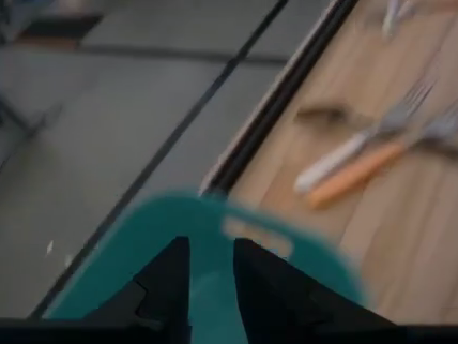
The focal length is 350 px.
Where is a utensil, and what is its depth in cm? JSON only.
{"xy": [454, 118], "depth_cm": 34.4}
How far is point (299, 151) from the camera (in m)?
0.399
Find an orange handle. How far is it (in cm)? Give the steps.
Pixel: (361, 170)
Edges: (309, 205), (402, 143)
Apparent span = sqrt((402 - 309)^2 + (205 - 143)^2) = 112 px
Real span: about 11.3 cm
Depth = focal length * real span / apparent span = 350 * 11.3 / 112 = 35.3 cm
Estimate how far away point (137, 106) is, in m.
2.218
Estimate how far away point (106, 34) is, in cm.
314.8
